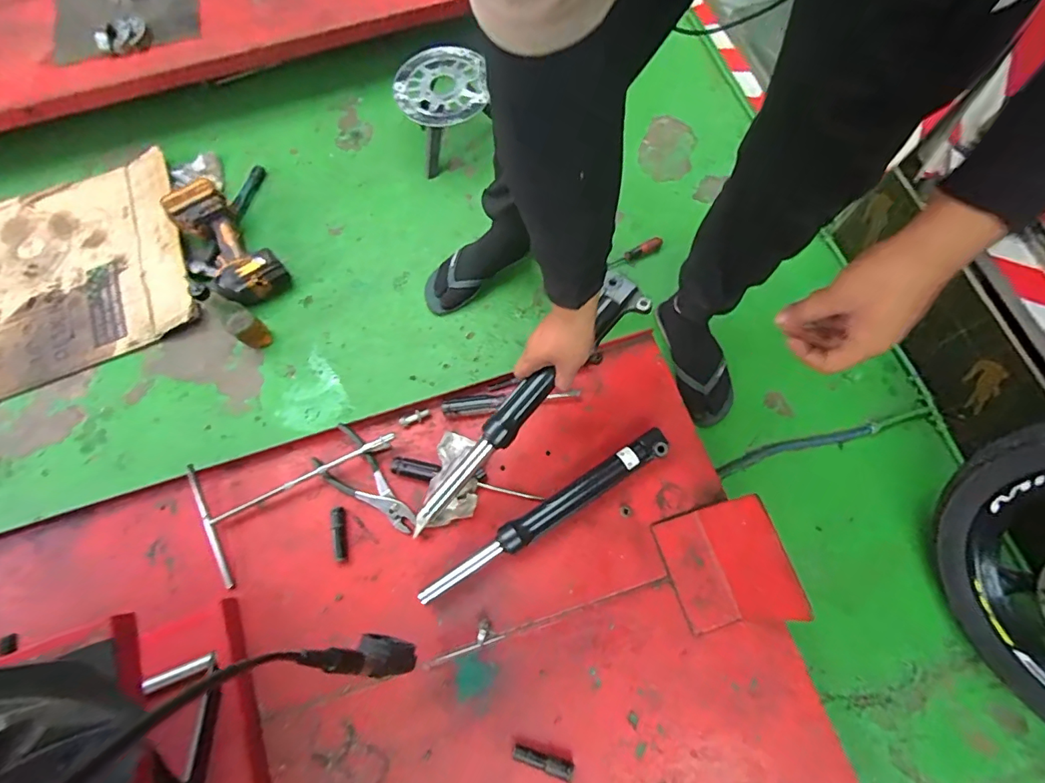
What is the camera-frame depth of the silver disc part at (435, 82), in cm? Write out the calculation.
Edge pixels: (392, 87), (488, 87)
Actual size parallel to the image plane ≈ 20.5 cm
Apparent size = 488 - 392 = 96 px
Focal length ≈ 470 px
Depth = focal length × actual size / apparent size = 470 × 20.5 / 96 = 100.4 cm
